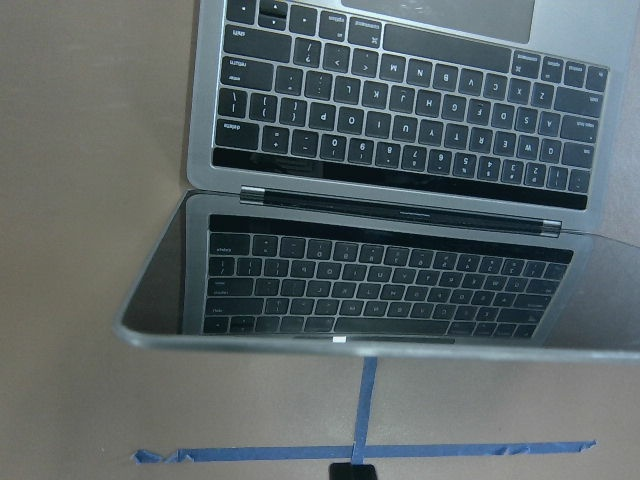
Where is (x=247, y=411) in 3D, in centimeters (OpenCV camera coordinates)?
(-5.1, 11.9, 32.7)

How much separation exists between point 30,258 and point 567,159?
0.370 meters

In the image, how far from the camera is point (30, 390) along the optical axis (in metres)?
0.295

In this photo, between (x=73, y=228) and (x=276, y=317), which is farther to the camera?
(x=73, y=228)

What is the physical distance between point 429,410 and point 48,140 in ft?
1.054

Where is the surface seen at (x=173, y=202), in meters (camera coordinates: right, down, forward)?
(-0.093, -0.026, 0.296)

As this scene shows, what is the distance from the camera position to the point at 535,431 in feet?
1.255

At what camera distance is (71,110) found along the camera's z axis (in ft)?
0.907

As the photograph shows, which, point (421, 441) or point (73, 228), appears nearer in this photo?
point (73, 228)

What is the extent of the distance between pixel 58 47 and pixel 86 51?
15mm

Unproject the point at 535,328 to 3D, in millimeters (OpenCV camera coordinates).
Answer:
(63, 25, 137)

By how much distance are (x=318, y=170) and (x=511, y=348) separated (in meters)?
0.204

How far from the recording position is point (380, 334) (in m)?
0.119

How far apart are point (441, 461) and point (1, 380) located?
31.8 centimetres

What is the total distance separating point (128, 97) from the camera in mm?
282

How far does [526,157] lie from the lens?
1.095 feet

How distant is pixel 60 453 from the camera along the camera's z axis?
0.998 feet

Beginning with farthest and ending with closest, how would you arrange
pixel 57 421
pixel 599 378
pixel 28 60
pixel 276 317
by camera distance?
pixel 599 378, pixel 57 421, pixel 28 60, pixel 276 317

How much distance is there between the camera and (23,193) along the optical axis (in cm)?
27.7

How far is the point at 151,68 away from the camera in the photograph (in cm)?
28.2

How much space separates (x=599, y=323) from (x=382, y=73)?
213 mm

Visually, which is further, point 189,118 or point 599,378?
point 599,378

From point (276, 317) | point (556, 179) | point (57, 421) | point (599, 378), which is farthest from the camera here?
point (599, 378)
